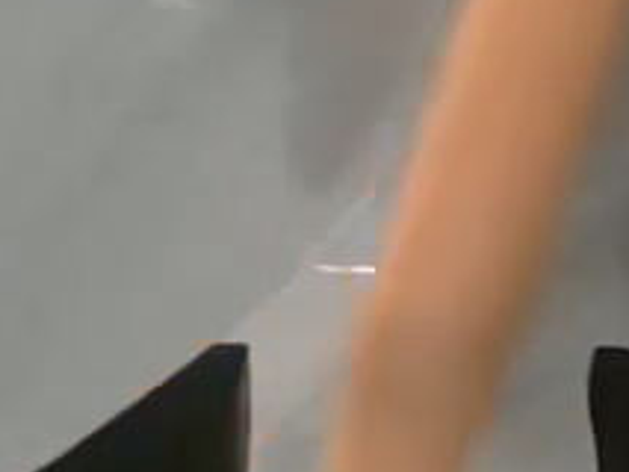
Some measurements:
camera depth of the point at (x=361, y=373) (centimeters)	13.1
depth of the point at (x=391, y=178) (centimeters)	11.6
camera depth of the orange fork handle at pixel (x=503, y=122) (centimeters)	10.7
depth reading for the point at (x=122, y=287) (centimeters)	13.7
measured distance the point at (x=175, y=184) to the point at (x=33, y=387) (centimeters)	5.0
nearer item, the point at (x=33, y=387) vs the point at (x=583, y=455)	point at (x=583, y=455)
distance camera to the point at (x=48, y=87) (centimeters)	12.1
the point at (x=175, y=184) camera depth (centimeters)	12.5
